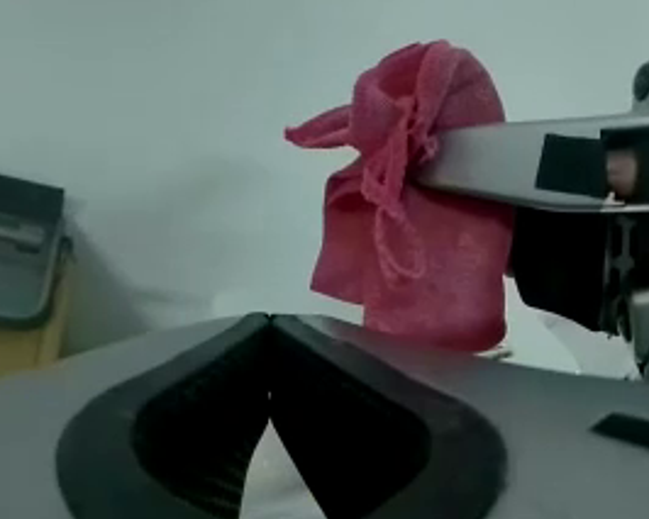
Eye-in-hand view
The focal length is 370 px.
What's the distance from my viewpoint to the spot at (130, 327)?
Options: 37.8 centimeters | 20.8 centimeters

37.8 centimeters

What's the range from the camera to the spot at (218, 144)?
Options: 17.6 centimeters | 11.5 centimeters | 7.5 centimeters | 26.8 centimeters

26.8 centimeters

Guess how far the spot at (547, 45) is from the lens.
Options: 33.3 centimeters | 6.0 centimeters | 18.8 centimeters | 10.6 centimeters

33.3 centimeters

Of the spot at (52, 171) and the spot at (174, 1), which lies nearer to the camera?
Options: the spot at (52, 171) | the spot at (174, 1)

the spot at (174, 1)

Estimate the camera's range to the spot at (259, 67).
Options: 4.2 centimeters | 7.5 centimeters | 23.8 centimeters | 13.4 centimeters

23.8 centimeters

